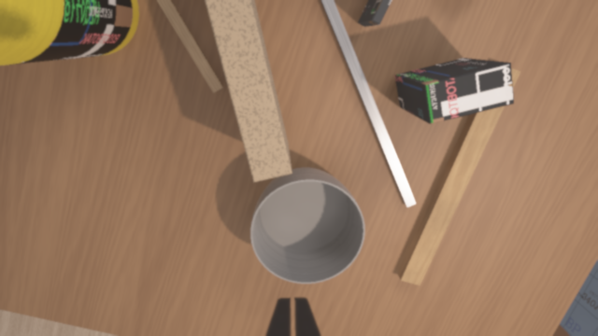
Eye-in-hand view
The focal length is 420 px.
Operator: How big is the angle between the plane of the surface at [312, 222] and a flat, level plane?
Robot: 0 deg
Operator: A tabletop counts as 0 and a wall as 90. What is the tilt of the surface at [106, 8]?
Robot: 90 deg
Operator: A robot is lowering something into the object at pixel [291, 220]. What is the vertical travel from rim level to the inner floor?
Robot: 45 mm
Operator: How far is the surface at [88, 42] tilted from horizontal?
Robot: 90 deg
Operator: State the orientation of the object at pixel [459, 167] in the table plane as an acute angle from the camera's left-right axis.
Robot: 72 deg
